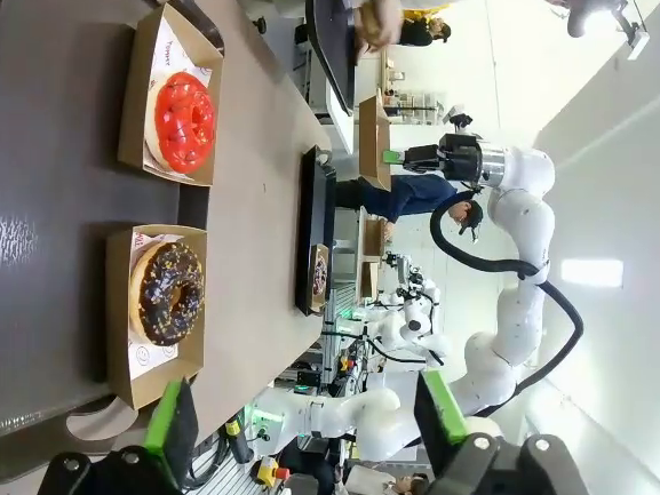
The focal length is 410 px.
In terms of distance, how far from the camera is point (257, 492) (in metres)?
1.09

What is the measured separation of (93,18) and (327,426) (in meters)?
1.03

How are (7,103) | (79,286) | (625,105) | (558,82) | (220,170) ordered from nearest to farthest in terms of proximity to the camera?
(7,103) < (79,286) < (220,170) < (625,105) < (558,82)

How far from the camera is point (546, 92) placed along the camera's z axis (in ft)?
13.04

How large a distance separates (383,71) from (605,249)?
3.15 m

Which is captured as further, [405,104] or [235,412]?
[405,104]

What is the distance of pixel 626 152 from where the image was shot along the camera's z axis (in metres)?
2.26

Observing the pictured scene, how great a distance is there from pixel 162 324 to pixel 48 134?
0.600ft

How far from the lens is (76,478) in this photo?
74mm

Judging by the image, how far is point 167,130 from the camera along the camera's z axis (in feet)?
1.07

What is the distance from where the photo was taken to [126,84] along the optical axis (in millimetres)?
307

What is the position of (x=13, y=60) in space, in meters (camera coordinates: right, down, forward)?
(-0.201, -0.121, 0.190)

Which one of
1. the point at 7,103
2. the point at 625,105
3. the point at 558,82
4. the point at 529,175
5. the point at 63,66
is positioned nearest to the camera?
the point at 7,103

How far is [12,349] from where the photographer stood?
0.673 ft

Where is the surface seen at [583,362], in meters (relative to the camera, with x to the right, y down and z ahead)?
(2.002, 0.901, 2.759)

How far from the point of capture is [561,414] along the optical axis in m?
2.98

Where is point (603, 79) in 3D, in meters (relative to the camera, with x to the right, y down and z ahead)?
(2.037, -1.240, 2.435)

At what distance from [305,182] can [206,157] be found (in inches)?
21.46

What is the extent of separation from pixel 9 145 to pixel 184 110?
16.7 cm

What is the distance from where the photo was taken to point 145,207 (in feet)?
1.18

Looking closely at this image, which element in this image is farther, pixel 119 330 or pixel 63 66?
pixel 119 330

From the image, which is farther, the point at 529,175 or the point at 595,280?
the point at 595,280

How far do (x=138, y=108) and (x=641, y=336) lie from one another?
2782mm
